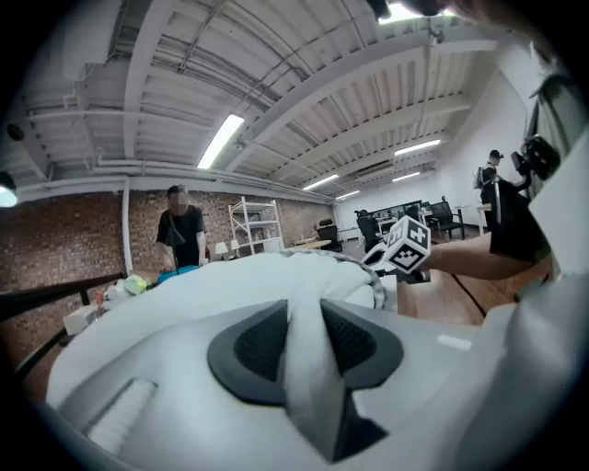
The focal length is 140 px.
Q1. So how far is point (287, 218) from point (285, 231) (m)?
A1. Roughly 0.48 m.

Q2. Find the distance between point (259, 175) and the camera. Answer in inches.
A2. I'd estimate 153 in.

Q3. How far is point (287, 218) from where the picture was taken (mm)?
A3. It's roughly 4658 mm from the lens.

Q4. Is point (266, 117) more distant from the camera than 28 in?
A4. Yes.

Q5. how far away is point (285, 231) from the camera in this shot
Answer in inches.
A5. Somewhere near 176 in.

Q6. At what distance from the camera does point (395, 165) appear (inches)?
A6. Roughly 171 in.

